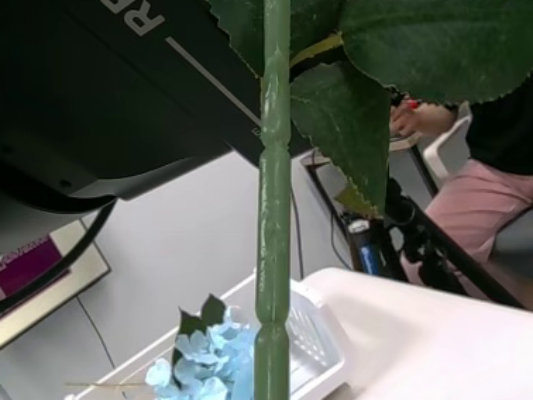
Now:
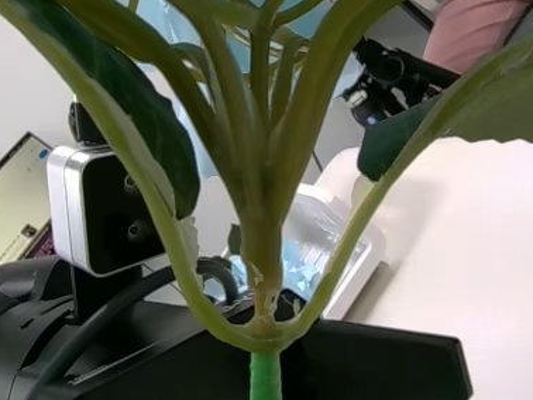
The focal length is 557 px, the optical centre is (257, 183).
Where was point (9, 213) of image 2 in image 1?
out of view
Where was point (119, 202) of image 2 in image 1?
hidden
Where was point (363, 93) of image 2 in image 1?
[366, 223]
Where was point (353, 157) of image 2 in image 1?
[336, 274]
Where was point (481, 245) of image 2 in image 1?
[450, 399]
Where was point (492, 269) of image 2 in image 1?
out of view
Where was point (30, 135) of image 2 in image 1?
hidden
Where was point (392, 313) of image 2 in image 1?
out of view
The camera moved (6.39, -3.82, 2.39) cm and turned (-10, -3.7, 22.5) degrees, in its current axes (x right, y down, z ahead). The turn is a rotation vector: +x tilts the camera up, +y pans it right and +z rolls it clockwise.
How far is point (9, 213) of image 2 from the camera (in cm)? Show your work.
In image 1: out of view, so can't triangulate
Estimated depth ≈ 214.7 cm
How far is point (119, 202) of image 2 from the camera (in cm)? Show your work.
In image 1: hidden, so can't triangulate
Estimated depth ≈ 18.7 cm
